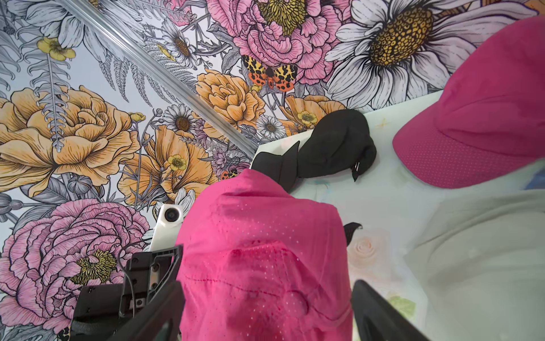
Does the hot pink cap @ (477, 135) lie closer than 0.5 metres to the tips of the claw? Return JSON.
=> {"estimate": true}
